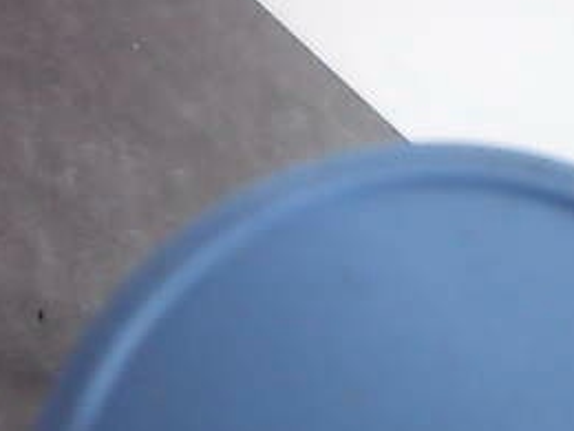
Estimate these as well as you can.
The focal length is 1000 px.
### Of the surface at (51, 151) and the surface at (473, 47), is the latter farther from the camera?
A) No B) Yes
B

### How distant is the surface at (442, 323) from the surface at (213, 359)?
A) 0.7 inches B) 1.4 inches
A

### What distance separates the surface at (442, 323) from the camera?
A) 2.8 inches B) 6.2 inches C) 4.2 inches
A

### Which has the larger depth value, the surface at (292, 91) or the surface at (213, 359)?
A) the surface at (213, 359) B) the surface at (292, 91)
B

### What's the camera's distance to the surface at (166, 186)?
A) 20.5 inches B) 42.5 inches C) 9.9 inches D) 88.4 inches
A

